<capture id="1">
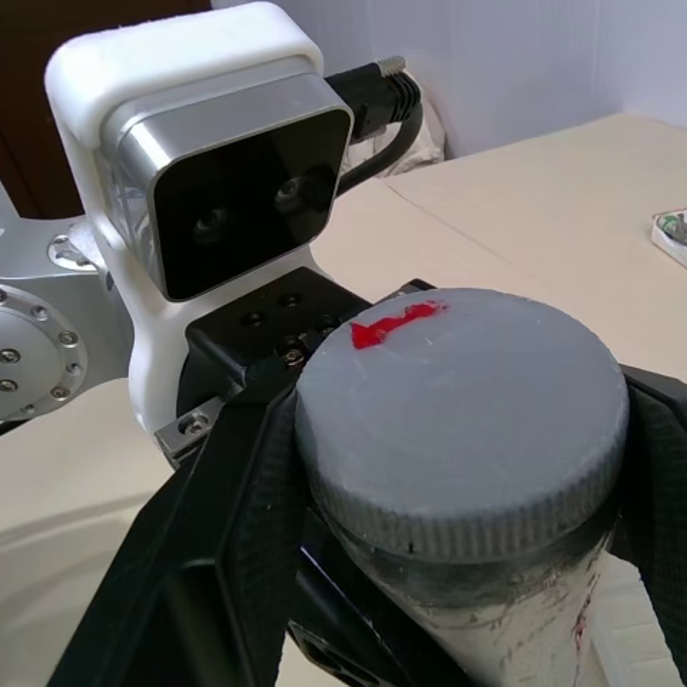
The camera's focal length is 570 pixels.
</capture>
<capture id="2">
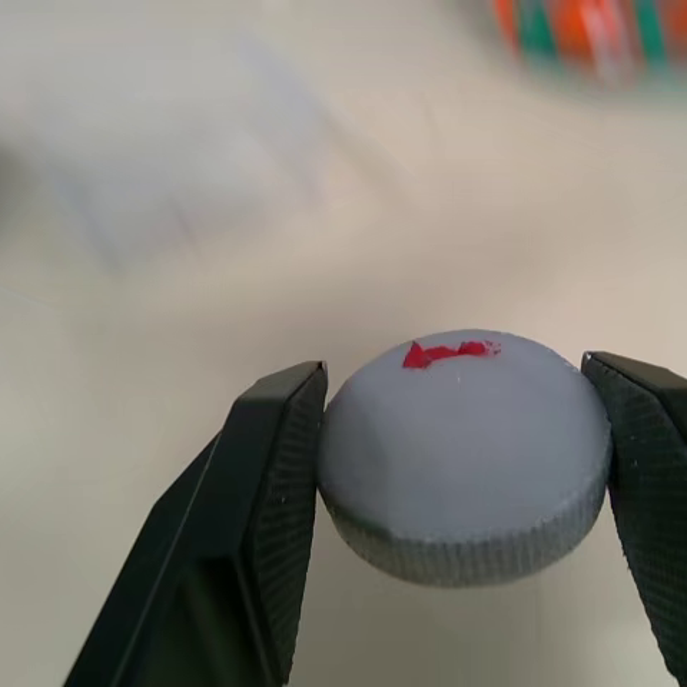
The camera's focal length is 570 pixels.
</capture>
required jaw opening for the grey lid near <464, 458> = 43 mm
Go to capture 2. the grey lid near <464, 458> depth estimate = 78 mm
